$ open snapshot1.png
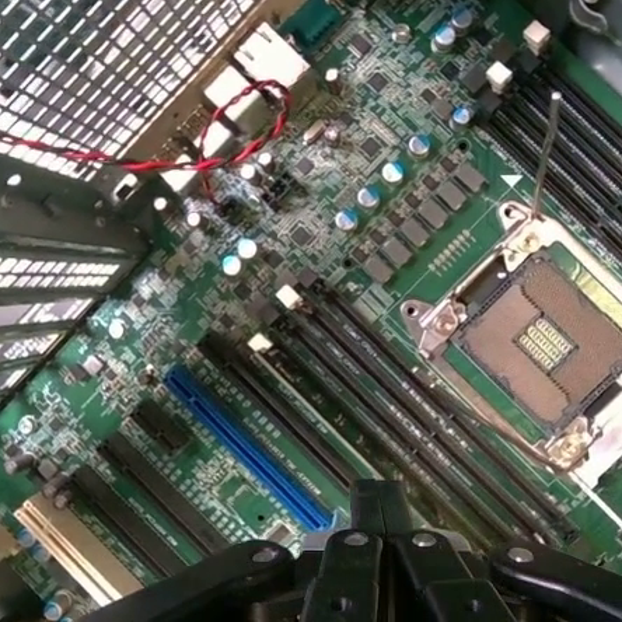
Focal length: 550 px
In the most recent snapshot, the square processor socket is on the right.
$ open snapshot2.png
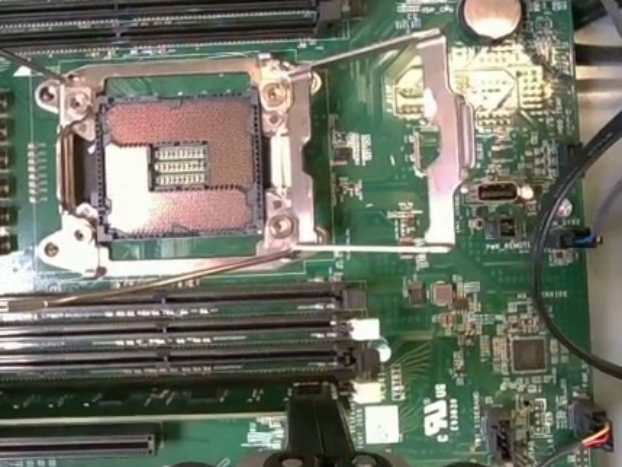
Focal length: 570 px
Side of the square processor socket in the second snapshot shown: left.
